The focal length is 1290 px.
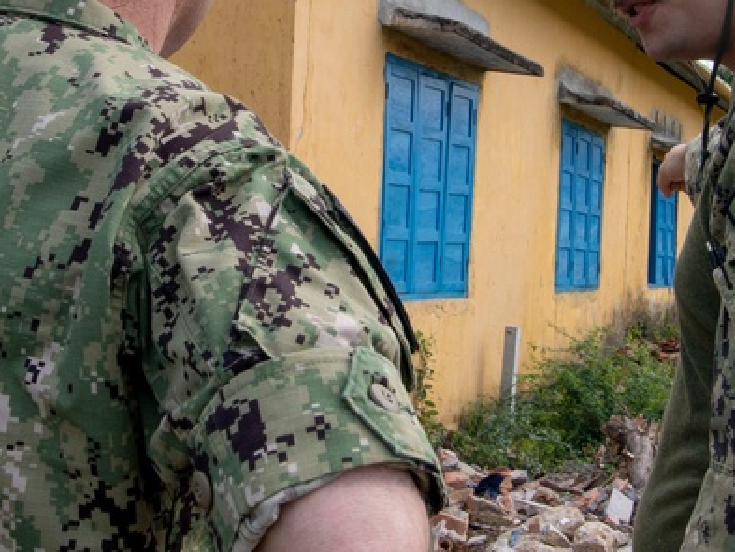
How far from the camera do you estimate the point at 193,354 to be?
101 centimetres

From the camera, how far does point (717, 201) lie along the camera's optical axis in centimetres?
171

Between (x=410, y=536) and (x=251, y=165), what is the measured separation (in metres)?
0.33

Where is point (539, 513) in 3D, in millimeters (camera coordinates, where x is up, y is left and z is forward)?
(-1195, -868, 6757)

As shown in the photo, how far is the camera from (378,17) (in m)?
7.34

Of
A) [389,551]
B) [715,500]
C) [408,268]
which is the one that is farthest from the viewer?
[408,268]

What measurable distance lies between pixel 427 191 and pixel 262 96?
2.14 m

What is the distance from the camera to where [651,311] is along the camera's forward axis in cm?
1559

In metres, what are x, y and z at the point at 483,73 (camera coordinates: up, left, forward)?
(1.43, -0.82, 9.08)

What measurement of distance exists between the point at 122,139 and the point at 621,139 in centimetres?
1338

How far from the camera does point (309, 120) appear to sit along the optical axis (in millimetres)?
6615

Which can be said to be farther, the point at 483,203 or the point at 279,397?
the point at 483,203

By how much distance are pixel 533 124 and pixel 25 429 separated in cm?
953

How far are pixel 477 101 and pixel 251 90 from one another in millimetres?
2988

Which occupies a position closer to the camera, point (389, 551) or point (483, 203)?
point (389, 551)

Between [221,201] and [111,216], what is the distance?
0.30 feet

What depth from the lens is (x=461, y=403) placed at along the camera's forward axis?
29.8 feet

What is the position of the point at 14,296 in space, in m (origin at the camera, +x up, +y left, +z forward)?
(-0.02, 0.30, 1.09)

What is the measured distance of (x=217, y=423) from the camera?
0.99 meters

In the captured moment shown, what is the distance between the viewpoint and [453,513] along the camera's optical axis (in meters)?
6.32

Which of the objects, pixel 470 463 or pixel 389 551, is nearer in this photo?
pixel 389 551

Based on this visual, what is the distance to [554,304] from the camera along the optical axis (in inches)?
452

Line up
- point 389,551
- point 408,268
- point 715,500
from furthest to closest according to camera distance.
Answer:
point 408,268 → point 715,500 → point 389,551
